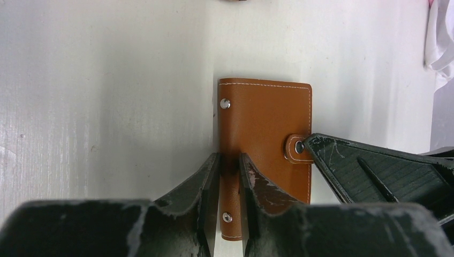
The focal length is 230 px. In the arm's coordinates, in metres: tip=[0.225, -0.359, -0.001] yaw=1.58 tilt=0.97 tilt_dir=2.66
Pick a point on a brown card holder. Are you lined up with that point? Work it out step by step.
Brown card holder: at (265, 106)
Where the gripper would land if lowered vertically: (227, 158)
Gap right in the image ≈ 0.023 m
Gap up in the image ≈ 0.033 m
Image right, in the arm's axes = (cos(yaw), sin(yaw)) = (cos(1.58), sin(1.58)) = (-0.009, 1.000)
Image up, in the arm's axes = (-sin(yaw), cos(yaw)) = (-1.000, -0.009)
Move = gap right · image right + gap up · image up = 0.023 · (-0.009, 1.000) + 0.033 · (-1.000, -0.009) = (-0.033, 0.023) m
Target = tip + move = (0.225, -0.359) + (-0.033, 0.023) = (0.192, -0.336) m
Distance to move = √((-0.033)² + 0.023²) = 0.040 m
Lined up (within 0.02 m)? 0.040 ≥ 0.02, so no
